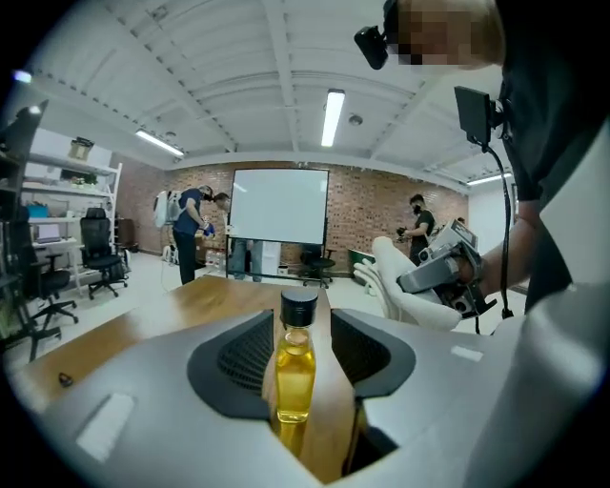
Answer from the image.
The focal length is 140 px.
Work out whether the surface at (310, 256) or the surface at (379, 226) is the more distant one.
The surface at (379, 226)
What distance is the surface at (199, 223) from the camera at? A rough figure will do. Write numbers in words.
One hundred forty-four centimetres
does the camera sit more than 200 centimetres from the surface at (274, 273)
Yes or no?
Yes
So how far away from us is the surface at (214, 221) in this picture? A rough figure will do. Write numbers in words.
Two hundred ninety-three centimetres
When you look at this photo, can you tell me which of the two, the surface at (294, 214) or the surface at (225, 127), is positioned farther away from the camera that took it?
The surface at (225, 127)
How much is the distance from the surface at (310, 256) to the surface at (214, 221)? A rough figure will do. Write numbers in words.
Two hundred twenty-eight centimetres
how far apart the surface at (379, 226) and the surface at (294, 214)
A rough figure will do. Write numbers in words.
Two hundred twenty-six centimetres
